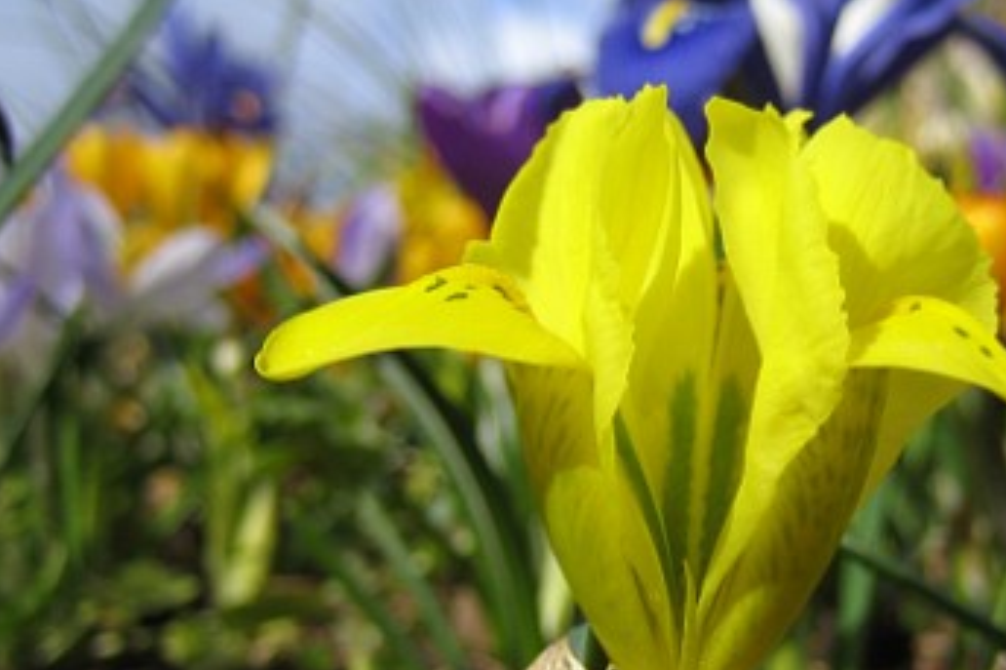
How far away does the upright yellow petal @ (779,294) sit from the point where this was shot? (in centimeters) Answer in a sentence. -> The depth of the upright yellow petal @ (779,294) is 19.4 cm.
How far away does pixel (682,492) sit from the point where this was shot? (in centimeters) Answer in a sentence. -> The depth of pixel (682,492) is 20.8 cm.
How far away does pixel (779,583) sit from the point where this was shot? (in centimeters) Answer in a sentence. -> The depth of pixel (779,583) is 20.7 cm.
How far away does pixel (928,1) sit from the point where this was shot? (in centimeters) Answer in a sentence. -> The depth of pixel (928,1) is 34.8 cm.
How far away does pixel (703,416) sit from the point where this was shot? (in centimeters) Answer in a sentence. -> The depth of pixel (703,416) is 20.8 cm.
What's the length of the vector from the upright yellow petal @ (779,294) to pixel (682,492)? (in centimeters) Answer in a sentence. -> Measured point to point, the upright yellow petal @ (779,294) and pixel (682,492) are 2.3 cm apart.
